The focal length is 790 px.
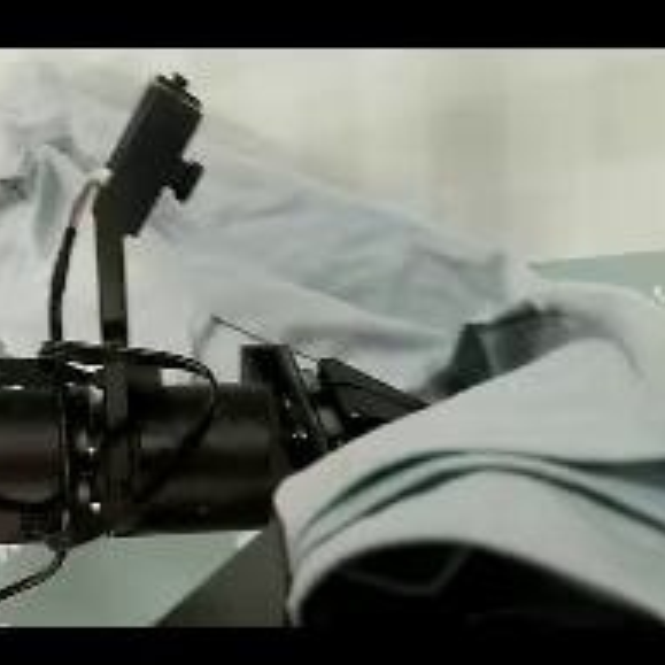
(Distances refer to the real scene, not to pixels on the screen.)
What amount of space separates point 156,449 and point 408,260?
0.647 ft

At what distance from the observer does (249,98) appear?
462 mm

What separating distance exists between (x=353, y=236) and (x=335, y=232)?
0.036ft

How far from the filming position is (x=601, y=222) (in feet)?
1.179

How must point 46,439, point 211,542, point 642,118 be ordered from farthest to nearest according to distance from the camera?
point 211,542
point 642,118
point 46,439

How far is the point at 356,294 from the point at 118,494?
206 mm

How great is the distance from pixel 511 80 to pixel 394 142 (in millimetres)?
65

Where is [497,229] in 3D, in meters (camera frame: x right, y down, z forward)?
(0.079, -0.049, 0.386)

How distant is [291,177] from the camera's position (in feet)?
1.473

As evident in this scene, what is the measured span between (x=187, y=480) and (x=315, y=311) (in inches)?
7.61

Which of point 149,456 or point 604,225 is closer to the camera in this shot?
point 149,456

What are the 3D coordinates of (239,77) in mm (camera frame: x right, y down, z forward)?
(-54, -148, 466)

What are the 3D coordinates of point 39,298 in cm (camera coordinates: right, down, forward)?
(-21.4, -2.5, 57.2)

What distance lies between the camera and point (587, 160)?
0.363 metres

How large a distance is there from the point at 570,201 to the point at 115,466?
23.4 centimetres

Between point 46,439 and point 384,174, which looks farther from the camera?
point 384,174

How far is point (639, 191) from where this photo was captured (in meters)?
0.351

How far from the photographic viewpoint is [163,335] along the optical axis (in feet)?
1.647

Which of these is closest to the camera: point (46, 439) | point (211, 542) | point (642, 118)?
point (46, 439)

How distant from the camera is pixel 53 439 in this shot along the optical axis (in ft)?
0.840

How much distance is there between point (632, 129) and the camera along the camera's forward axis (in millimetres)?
353

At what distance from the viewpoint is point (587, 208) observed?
363 millimetres
